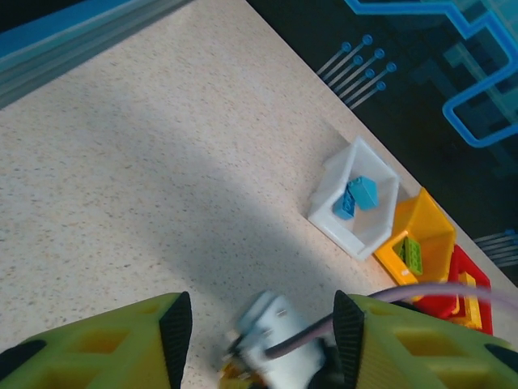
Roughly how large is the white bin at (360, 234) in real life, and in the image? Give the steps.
Actual span ≈ 15.7 cm
Edges: (325, 169), (390, 234)
Span in the image = √((390 − 325)² + (234 − 169)²) = 92 px
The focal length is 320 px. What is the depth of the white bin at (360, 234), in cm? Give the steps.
Distance = focal length × actual span / span in the image = 320 × 15.7 / 92 = 54.6 cm
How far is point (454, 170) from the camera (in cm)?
72.8
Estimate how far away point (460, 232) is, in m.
0.816
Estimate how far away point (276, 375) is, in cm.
23.3
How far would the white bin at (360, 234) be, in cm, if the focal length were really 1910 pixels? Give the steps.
Distance = focal length × actual span / span in the image = 1910 × 15.7 / 92 = 325.9 cm
